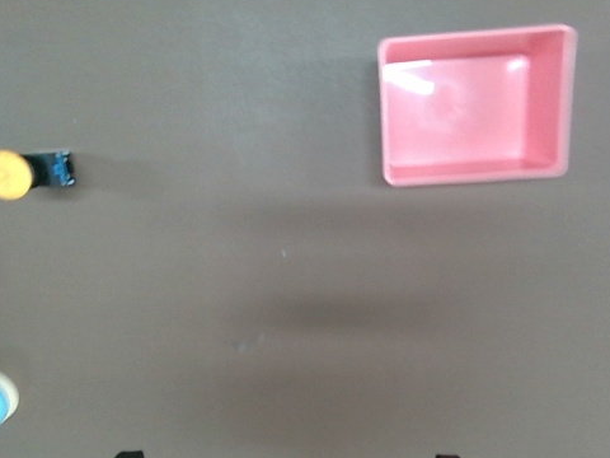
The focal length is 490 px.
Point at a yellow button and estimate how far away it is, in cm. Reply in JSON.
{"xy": [6, 172], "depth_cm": 39.6}
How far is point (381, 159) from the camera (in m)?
0.462
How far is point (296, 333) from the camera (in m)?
0.516
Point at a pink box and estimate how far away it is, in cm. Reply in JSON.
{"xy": [474, 102], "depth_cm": 44.3}
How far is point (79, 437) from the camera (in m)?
0.558
